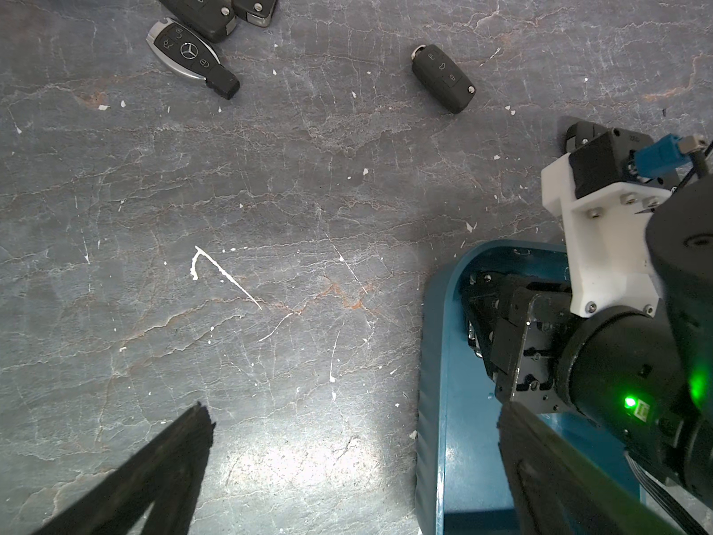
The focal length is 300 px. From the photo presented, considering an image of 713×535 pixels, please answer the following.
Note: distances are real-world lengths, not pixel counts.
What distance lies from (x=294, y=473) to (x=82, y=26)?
0.376 m

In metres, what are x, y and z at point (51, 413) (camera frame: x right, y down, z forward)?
(-0.215, 0.096, 0.213)

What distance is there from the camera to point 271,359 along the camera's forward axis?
24.4 centimetres

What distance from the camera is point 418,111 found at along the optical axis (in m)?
0.285

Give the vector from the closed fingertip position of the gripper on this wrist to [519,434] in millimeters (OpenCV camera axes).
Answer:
(47, -3, -10)

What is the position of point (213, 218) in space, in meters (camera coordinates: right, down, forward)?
(-0.117, -0.038, 0.243)

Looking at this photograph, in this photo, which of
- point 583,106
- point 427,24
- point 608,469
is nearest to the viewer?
point 608,469

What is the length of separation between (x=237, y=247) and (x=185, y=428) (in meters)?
0.177

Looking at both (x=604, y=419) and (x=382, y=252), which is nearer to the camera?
(x=604, y=419)

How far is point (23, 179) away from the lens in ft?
0.719

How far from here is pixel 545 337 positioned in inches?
6.58

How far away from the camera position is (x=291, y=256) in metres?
0.253

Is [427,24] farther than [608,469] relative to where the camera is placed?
Yes

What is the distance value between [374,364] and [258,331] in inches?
3.97

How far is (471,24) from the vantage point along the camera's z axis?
0.305 metres

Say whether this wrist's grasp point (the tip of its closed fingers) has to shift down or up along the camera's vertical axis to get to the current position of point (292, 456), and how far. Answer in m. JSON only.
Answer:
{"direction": "down", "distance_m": 0.093}

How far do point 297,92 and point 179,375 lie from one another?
24.1 cm

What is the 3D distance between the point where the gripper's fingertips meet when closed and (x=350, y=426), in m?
0.173

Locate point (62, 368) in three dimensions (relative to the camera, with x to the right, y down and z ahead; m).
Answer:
(-0.211, 0.067, 0.216)

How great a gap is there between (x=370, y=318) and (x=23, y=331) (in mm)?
254

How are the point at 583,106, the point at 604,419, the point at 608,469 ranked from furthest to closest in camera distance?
1. the point at 583,106
2. the point at 608,469
3. the point at 604,419

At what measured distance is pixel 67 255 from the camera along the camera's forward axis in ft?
0.727

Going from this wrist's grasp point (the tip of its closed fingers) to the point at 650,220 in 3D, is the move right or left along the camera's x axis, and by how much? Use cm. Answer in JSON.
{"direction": "right", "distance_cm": 9.0}

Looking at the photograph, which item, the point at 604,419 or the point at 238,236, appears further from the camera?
the point at 238,236

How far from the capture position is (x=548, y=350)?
0.169 meters

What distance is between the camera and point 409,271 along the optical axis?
272 millimetres

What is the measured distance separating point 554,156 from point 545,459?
326 millimetres
